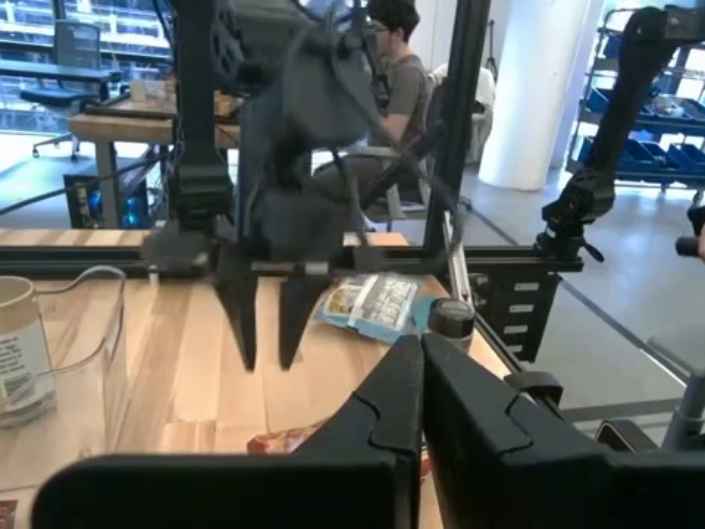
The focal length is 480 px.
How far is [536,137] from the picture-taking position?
380.1cm

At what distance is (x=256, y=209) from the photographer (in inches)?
13.42

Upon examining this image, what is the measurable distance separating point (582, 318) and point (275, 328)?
225.1cm

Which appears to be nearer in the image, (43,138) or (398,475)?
(398,475)

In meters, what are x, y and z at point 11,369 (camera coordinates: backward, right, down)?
(-0.395, -0.274, 0.085)

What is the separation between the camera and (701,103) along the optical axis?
13.931 feet

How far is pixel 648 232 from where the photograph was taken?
3.768 meters

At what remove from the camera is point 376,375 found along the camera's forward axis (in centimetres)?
8.2

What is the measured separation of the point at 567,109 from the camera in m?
3.917

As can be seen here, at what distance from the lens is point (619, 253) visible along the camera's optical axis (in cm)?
329.4

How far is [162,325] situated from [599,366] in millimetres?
1984

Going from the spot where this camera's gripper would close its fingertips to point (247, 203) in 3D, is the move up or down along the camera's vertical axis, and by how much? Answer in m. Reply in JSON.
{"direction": "up", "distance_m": 0.064}

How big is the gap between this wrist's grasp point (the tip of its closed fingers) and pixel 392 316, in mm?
467

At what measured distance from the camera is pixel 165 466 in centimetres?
3.5

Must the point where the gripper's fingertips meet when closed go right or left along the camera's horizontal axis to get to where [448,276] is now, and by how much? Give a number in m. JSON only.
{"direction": "right", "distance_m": 0.132}

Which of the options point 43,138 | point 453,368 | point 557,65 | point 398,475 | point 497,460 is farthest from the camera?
point 43,138

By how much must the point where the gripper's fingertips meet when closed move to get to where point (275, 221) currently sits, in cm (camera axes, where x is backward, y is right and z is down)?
(-22.3, -6.9, -5.0)

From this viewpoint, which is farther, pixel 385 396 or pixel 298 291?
pixel 298 291

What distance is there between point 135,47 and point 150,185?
1587 millimetres

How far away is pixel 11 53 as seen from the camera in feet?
11.721

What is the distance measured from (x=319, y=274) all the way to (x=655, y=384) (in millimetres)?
2097

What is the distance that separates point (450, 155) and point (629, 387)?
5.608ft

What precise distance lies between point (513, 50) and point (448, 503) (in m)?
4.097

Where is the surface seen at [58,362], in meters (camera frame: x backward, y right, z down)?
(-0.502, -0.301, 0.100)

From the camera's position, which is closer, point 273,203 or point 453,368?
point 453,368

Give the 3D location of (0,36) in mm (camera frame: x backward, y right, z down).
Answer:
(-3540, -2501, -1629)

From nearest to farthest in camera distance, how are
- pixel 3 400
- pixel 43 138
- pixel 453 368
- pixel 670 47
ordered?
1. pixel 453 368
2. pixel 3 400
3. pixel 670 47
4. pixel 43 138
